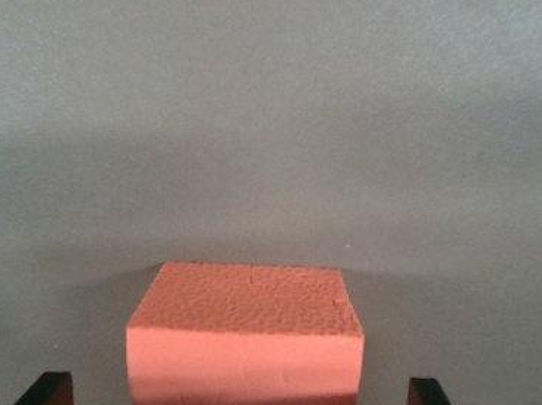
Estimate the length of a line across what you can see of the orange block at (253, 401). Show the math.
Real size ≈ 5.4 cm
Edges: (134, 401), (355, 401)
Apparent size = 355 - 134 = 221 px
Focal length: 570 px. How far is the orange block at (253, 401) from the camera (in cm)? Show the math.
Distance = focal length * real size / apparent size = 570 * 5.4 / 221 = 13.9 cm
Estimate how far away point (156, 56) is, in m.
0.18
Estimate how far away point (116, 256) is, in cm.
19.1
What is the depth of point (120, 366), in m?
0.20
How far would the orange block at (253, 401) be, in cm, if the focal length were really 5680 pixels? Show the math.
Distance = focal length * real size / apparent size = 5680 * 5.4 / 221 = 138.8 cm
